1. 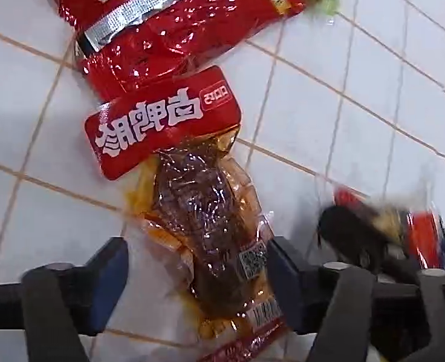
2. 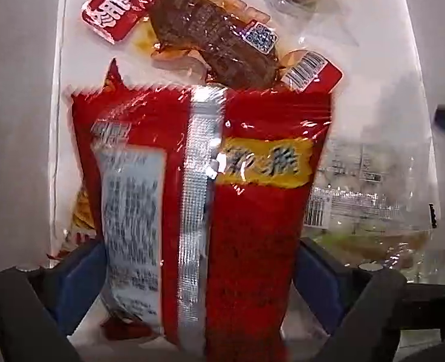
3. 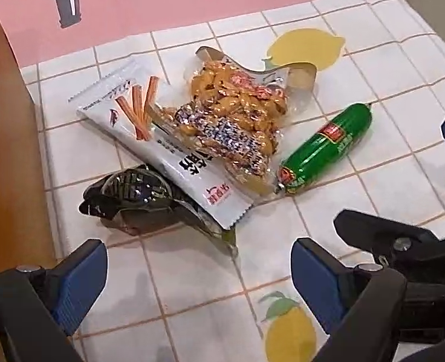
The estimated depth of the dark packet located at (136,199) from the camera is 234 millimeters.
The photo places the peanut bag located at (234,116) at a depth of 271 millimeters.
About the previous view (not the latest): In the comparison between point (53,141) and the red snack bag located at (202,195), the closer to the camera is the red snack bag located at (202,195).
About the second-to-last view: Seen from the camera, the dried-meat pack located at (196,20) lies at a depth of 219 millimeters.
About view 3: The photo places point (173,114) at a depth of 271 millimeters.
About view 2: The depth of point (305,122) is 134 millimeters.
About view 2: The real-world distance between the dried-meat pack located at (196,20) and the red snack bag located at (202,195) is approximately 121 millimeters.
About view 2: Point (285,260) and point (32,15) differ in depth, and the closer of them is point (285,260).
